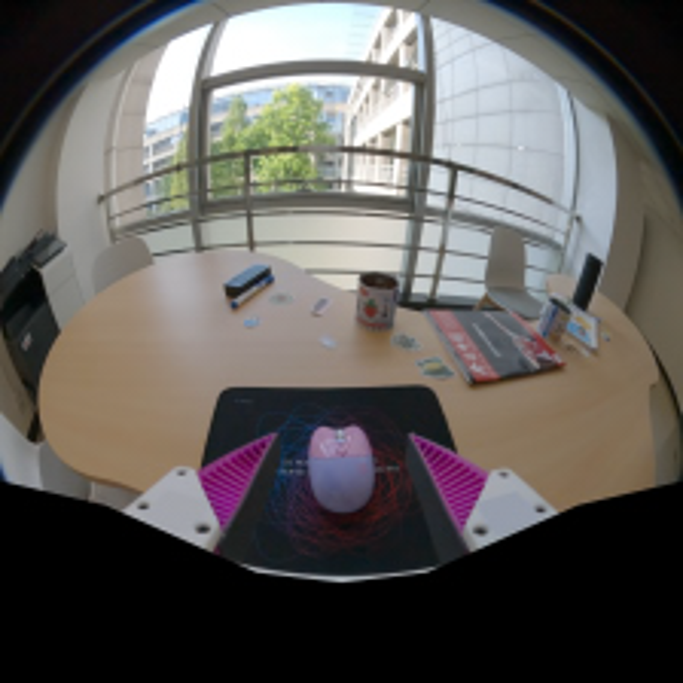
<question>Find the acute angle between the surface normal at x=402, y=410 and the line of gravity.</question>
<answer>About 1°</answer>
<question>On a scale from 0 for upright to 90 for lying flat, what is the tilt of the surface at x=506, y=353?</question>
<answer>About 89°</answer>
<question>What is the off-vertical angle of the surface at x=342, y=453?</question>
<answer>About 72°</answer>
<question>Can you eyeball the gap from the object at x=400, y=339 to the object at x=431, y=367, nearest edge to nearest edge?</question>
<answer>About 2.9 centimeters</answer>
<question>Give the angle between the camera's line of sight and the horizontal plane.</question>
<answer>About 37°</answer>
